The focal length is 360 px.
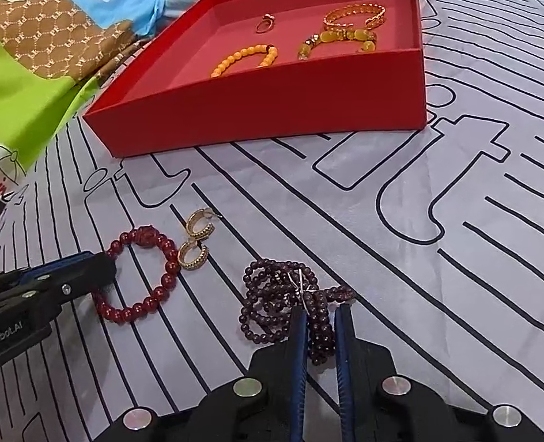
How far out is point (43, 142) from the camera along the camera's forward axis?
42.5cm

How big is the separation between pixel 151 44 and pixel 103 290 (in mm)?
233

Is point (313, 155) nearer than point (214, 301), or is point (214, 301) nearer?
point (214, 301)

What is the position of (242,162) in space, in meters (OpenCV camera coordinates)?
(-0.018, -0.035, 0.214)

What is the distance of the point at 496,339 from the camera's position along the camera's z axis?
0.107 metres

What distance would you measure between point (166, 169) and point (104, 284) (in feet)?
0.307

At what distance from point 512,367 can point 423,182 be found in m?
0.095

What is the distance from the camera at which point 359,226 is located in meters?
0.159

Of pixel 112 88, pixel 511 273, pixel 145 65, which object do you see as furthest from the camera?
pixel 145 65

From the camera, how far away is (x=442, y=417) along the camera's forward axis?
5.9cm

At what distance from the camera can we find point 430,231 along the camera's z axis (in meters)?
0.144

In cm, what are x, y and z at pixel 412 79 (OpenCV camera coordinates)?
(6.6, -7.0, 15.4)

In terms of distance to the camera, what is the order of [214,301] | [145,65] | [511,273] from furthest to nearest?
1. [145,65]
2. [214,301]
3. [511,273]

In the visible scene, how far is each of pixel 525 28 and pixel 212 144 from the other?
0.279 m

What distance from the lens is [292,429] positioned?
6.7cm

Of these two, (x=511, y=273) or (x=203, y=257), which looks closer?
(x=511, y=273)

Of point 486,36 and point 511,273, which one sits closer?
point 511,273

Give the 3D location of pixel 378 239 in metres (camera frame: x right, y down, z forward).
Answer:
(0.046, 0.008, 0.152)

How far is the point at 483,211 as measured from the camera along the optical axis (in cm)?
13.9

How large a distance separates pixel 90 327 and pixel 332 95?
0.187 m

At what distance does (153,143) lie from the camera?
0.817 ft

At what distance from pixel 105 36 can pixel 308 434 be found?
1.942 ft

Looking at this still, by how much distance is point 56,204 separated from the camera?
281 mm
